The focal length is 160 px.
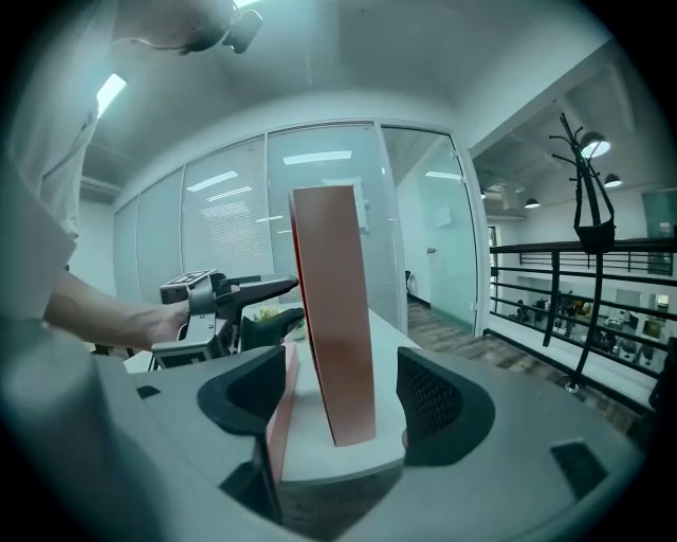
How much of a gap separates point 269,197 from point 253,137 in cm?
75.2

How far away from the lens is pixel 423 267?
8.023ft

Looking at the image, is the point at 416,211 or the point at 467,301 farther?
the point at 416,211

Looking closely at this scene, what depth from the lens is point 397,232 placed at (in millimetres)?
1329

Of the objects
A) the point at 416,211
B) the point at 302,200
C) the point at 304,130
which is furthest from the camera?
the point at 416,211

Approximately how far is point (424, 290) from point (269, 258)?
7.941 feet

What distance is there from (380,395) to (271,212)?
1459 millimetres

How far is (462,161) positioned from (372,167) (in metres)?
1.07

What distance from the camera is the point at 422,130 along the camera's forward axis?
1.29m

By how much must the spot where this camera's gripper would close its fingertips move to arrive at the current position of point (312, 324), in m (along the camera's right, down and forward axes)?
(-0.015, -0.003, 0.032)

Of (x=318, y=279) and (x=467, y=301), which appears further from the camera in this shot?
(x=467, y=301)

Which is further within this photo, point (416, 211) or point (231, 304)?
point (416, 211)

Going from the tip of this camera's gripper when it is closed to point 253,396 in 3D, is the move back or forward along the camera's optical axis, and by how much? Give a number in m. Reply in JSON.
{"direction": "back", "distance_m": 0.052}

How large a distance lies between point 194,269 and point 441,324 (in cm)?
302.5

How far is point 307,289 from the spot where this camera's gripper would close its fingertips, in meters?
0.05

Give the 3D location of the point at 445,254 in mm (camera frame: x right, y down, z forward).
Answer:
(1438, -194, 1859)

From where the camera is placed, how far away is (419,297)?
8.834 ft

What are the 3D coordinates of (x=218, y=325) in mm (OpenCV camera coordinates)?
(-127, 61, 144)

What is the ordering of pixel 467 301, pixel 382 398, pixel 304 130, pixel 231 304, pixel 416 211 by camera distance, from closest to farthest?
1. pixel 231 304
2. pixel 382 398
3. pixel 304 130
4. pixel 467 301
5. pixel 416 211

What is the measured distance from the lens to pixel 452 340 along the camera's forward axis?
1435mm

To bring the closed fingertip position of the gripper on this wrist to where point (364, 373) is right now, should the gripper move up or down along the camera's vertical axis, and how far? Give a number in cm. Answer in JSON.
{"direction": "down", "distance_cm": 5.5}

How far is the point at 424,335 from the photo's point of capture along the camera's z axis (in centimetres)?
169.3

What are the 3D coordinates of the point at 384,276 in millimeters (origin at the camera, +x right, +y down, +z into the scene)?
(420, 66, 1370)

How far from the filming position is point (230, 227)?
1316 mm

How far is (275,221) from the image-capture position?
1.32m

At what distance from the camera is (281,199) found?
1.31 metres

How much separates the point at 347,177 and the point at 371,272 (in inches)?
34.39
